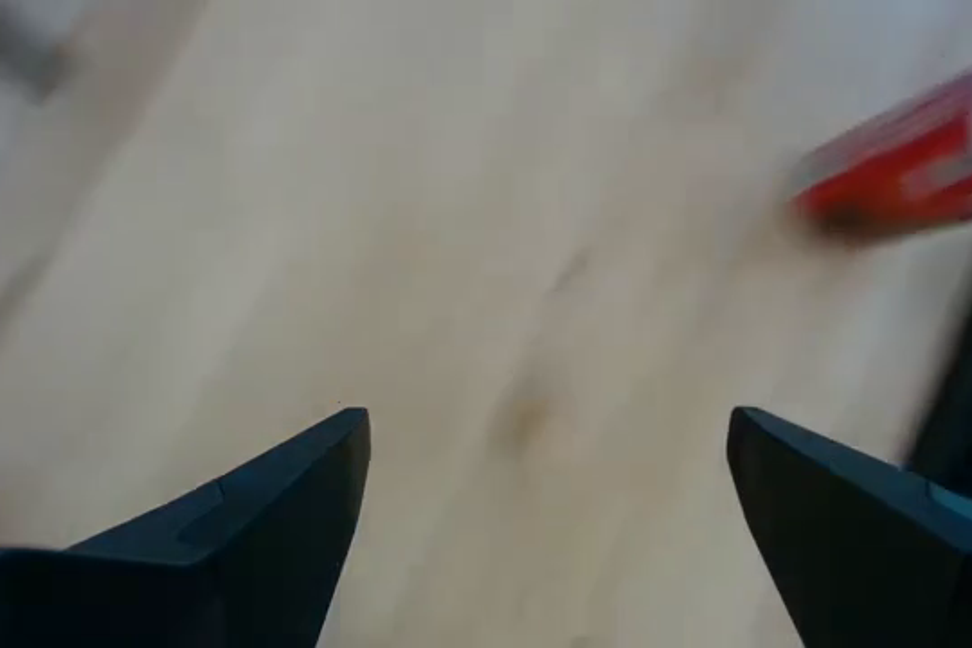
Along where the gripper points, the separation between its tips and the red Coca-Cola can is 15.9 centimetres.
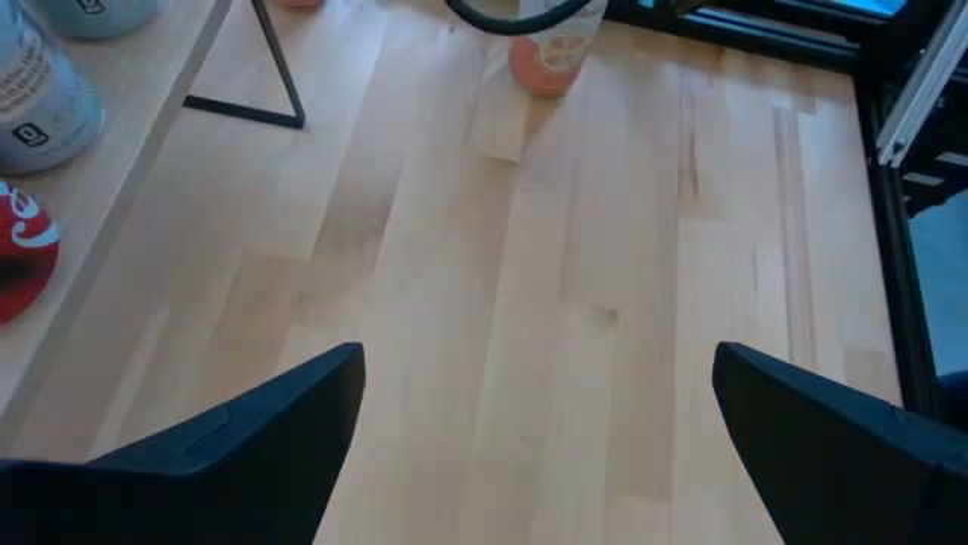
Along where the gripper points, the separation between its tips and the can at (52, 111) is 10.6 centimetres.
